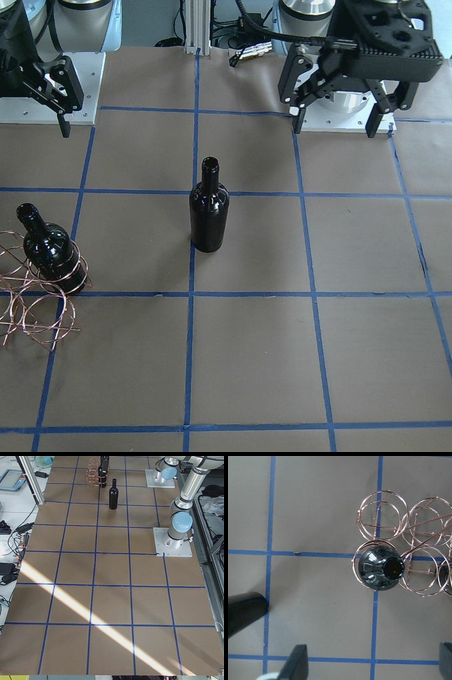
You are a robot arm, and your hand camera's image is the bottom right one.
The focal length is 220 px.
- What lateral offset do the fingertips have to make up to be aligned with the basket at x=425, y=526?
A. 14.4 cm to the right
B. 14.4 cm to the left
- A
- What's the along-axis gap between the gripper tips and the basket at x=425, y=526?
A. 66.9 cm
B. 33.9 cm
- B
